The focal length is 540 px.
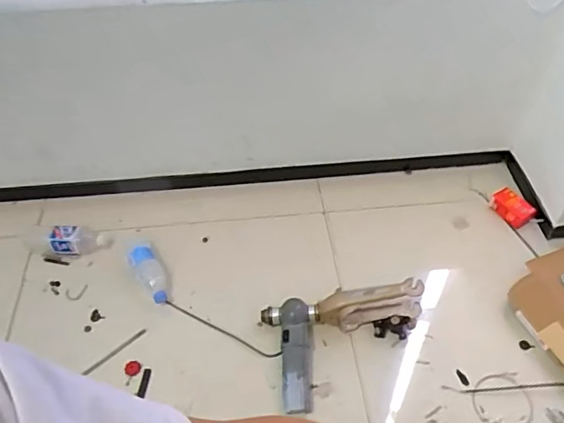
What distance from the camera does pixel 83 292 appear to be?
1.278 metres

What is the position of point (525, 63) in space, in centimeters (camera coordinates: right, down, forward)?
(69.0, -42.0, 151.5)

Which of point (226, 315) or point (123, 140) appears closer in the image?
point (226, 315)

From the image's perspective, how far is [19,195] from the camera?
1440 millimetres

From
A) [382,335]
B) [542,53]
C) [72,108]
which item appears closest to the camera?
[382,335]

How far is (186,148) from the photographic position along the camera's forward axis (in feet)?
4.815

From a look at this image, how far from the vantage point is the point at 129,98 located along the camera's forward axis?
1355mm

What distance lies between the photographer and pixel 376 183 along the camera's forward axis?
60.98 inches

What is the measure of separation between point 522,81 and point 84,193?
4.264 feet

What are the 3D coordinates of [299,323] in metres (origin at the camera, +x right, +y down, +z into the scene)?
(0.041, 0.252, 1.207)

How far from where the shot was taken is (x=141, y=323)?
1.231 metres

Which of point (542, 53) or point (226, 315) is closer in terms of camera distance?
point (226, 315)

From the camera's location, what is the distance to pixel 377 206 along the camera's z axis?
4.861 feet

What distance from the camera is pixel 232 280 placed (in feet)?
4.362

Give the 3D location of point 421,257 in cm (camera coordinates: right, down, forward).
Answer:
(38.4, 12.6, 147.5)

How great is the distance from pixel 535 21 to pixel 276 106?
70.6 cm

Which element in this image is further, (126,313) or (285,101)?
(285,101)

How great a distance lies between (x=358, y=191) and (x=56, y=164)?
84.3 centimetres

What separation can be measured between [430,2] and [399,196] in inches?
20.36

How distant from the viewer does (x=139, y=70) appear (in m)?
1.287

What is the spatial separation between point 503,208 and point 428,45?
0.480 metres

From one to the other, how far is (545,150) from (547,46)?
0.455 metres

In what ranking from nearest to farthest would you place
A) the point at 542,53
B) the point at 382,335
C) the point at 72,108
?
the point at 382,335 < the point at 72,108 < the point at 542,53
